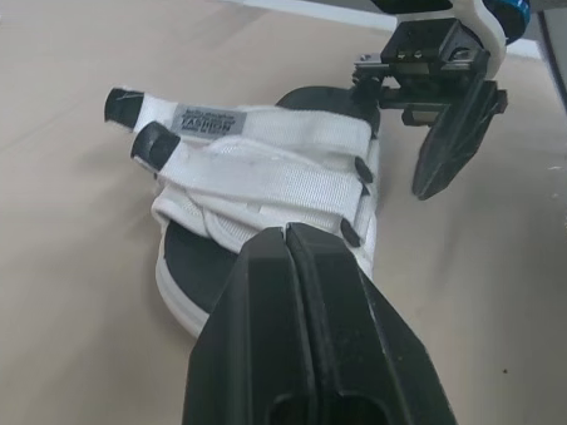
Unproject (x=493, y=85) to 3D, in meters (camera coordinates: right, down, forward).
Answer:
(0.110, -0.067, 0.268)

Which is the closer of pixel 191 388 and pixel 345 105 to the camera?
pixel 191 388

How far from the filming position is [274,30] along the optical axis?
0.606m

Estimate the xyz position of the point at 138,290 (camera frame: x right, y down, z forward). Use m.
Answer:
(-0.067, 0.036, 0.222)

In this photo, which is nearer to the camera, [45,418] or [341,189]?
[45,418]

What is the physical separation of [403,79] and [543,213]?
13.5 cm

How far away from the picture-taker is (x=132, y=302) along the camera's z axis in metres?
0.214

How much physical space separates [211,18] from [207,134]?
1.344 feet

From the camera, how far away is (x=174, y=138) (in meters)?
0.245

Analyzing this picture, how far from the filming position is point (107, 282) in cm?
22.2

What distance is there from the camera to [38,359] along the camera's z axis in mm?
182

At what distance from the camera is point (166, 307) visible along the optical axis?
0.216 m

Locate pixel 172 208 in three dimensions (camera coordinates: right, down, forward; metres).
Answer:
(-0.052, -0.002, 0.228)

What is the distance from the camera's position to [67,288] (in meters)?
0.215

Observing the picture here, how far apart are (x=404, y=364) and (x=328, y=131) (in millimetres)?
202

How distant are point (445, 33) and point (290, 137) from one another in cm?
10.7

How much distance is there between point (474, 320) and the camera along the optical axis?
0.806 ft

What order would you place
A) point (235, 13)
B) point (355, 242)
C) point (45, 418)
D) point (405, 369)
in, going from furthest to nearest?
point (235, 13), point (355, 242), point (45, 418), point (405, 369)

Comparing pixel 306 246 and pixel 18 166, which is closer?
pixel 306 246

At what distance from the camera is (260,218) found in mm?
221

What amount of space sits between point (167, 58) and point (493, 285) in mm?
361

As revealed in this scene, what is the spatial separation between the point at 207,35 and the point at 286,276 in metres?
0.531

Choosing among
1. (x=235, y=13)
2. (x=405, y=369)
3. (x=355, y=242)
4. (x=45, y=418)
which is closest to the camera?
(x=405, y=369)
